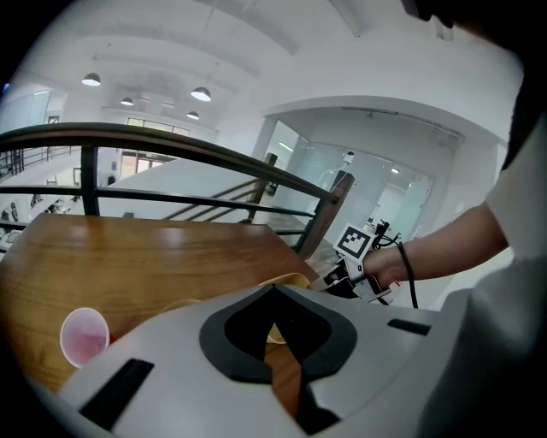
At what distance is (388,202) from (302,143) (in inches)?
117.45

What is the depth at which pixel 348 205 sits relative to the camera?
279.3cm

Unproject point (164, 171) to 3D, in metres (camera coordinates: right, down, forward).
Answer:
(-1.372, -0.627, 1.321)

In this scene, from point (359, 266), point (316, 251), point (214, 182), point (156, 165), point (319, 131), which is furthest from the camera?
point (319, 131)

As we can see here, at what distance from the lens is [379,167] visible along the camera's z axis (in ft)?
7.443

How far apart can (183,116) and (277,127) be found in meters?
4.262

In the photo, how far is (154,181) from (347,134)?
4.072 m

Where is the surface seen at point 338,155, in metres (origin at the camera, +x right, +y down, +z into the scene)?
(1.771, -1.729, 2.998)

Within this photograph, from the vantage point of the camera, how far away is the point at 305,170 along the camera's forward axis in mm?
3754

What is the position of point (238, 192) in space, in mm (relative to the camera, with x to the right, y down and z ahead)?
(-581, -473, 2156)

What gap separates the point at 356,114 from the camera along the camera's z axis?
204.6cm

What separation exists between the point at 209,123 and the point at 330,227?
6.111 m

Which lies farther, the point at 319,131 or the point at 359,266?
the point at 319,131

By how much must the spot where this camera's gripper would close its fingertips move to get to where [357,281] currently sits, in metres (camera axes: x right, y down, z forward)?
(0.181, 0.081, 0.131)

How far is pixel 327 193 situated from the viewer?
106.8 centimetres

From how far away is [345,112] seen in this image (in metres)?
2.230

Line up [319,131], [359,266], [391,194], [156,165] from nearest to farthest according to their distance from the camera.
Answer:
[359,266] → [156,165] → [391,194] → [319,131]

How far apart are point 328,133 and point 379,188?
2057 mm

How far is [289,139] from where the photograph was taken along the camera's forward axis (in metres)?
3.638

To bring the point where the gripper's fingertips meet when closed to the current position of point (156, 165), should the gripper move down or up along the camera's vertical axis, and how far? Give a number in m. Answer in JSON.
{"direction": "up", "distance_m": 0.749}

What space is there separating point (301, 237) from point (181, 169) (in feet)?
5.621

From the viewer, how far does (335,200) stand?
1196mm

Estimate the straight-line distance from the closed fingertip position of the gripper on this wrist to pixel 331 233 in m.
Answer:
3.298

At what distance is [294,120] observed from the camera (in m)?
2.987

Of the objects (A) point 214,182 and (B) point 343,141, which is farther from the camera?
(B) point 343,141

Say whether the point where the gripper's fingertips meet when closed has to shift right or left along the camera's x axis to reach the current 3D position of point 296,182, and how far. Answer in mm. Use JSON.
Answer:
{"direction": "right", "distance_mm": 151}
